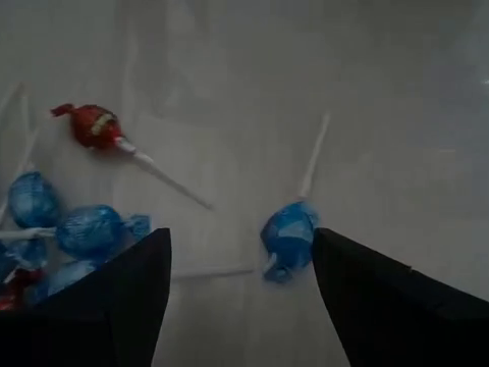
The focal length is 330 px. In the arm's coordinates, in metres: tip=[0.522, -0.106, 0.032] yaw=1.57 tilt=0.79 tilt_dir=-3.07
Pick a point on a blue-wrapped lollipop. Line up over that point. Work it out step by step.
Blue-wrapped lollipop: at (33, 203)
Where the gripper would land: (243, 262)
Gap right in the image ≈ -0.087 m
Gap up in the image ≈ 0.021 m
Image right, in the arm's axes = (cos(yaw), sin(yaw)) = (cos(1.57), sin(1.57)) = (0.001, 1.000)
Image up, in the arm's axes = (-sin(yaw), cos(yaw)) = (-1.000, 0.001)
Move = gap right × image right + gap up × image up = -0.087 × (0.001, 1.000) + 0.021 × (-1.000, 0.001) = (-0.021, -0.087) m
New position = tip + move = (0.522, -0.106) + (-0.021, -0.087) = (0.501, -0.193) m
Length of the move = √((-0.021)² + (-0.087)²) = 0.089 m
Lined up before the move (within 0.02 m)? 0.089 ≥ 0.02, so no
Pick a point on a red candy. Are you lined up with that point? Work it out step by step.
Red candy: at (94, 120)
Where the gripper would land: (243, 262)
Gap right in the image ≈ -0.068 m
Gap up in the image ≈ 0.062 m
Image right, in the arm's axes = (cos(yaw), sin(yaw)) = (cos(1.57), sin(1.57)) = (0.001, 1.000)
Image up, in the arm's axes = (-sin(yaw), cos(yaw)) = (-1.000, 0.001)
Move = gap right × image right + gap up × image up = -0.068 × (0.001, 1.000) + 0.062 × (-1.000, 0.001) = (-0.062, -0.068) m
New position = tip + move = (0.522, -0.106) + (-0.062, -0.068) = (0.460, -0.174) m
Length of the move = √((-0.062)² + (-0.068)²) = 0.092 m
Lined up (within 0.02 m)? 0.092 ≥ 0.02, so no
